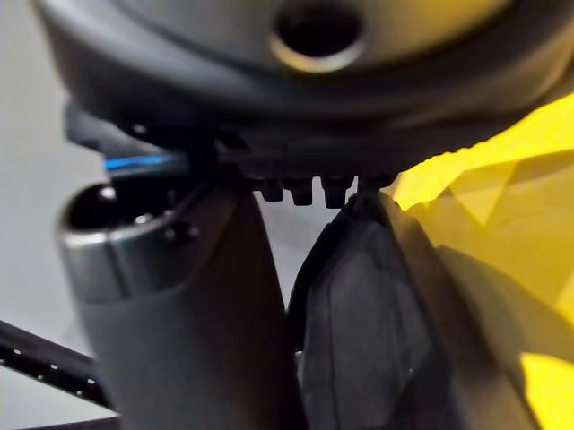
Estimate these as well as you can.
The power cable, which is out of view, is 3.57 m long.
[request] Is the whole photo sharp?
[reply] No, parts are blurry
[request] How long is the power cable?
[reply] The power cable is 3.57 m long.
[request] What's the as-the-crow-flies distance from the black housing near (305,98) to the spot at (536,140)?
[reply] Around 10.2 cm, point to point.
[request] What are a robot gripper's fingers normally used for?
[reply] Grasping and holding objects
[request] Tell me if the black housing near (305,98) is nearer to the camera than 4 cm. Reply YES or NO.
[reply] NO
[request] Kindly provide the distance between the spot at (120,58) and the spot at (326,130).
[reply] Looks like 4.4 cm.
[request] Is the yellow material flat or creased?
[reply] Creased
